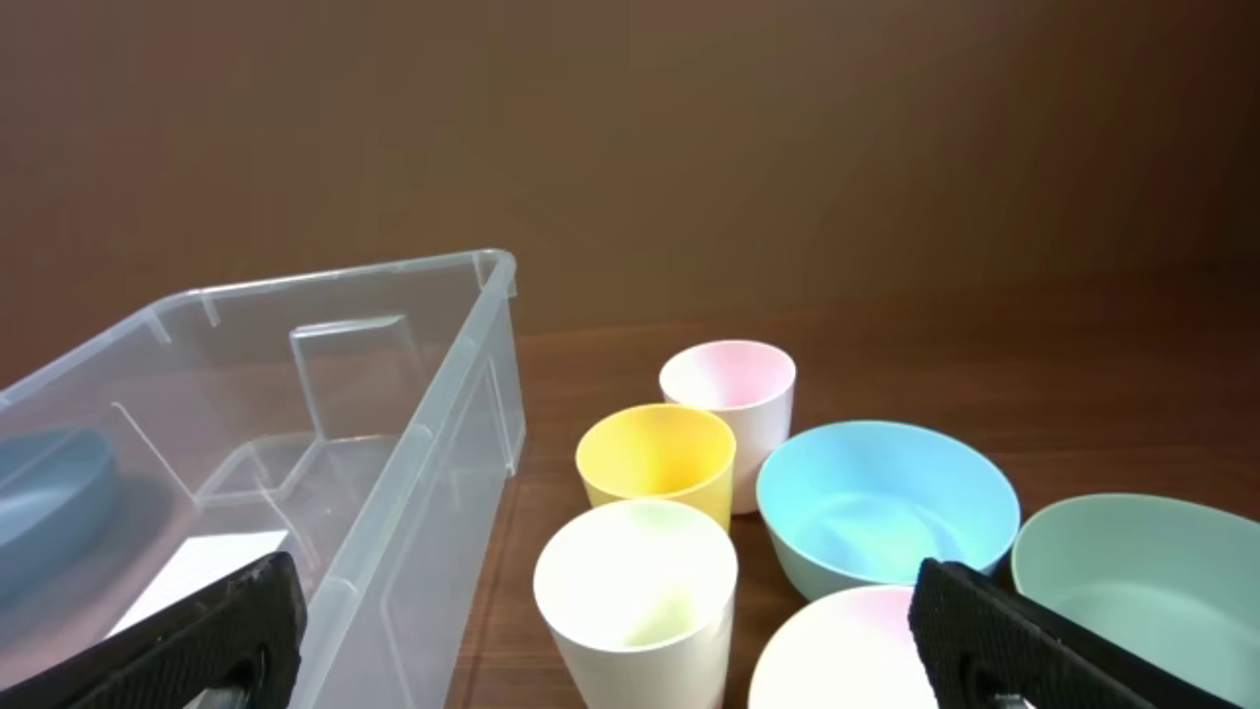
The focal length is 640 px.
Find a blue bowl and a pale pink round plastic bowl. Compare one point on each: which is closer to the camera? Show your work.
Blue bowl: at (881, 495), depth ≈ 36.3 cm
Pale pink round plastic bowl: at (837, 660), depth ≈ 25.8 cm
Compare the depths: 25.8 < 36.3
Closer: pale pink round plastic bowl
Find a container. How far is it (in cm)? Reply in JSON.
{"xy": [296, 404], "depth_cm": 49.9}
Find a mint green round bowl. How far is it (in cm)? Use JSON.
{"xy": [1138, 562], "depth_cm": 28.8}
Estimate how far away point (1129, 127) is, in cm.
52.7
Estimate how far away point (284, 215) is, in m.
0.60
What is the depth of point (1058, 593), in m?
0.29
